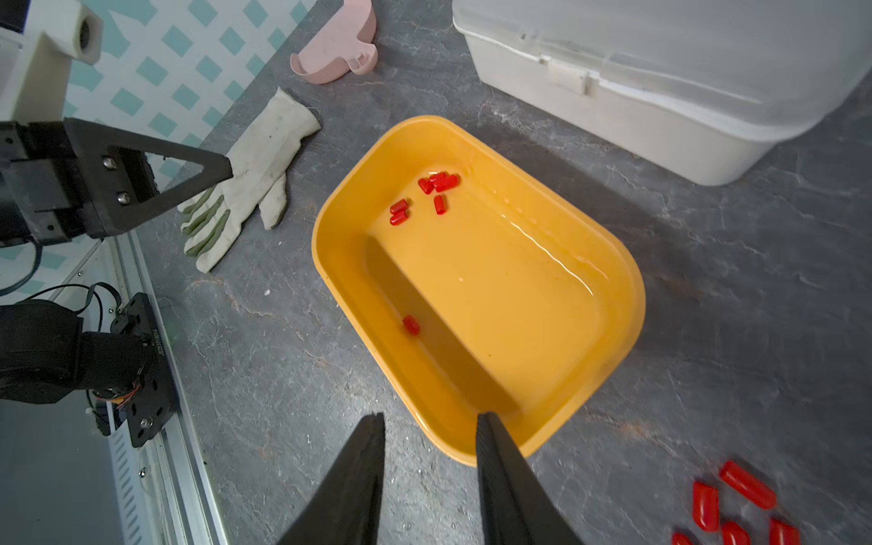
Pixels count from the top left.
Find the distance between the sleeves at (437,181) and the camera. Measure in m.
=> 0.311 m.
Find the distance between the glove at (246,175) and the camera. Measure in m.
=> 0.445 m.
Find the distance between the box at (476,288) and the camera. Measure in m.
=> 0.273 m.
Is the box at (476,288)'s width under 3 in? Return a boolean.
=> False
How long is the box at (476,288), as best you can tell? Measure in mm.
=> 248 mm.
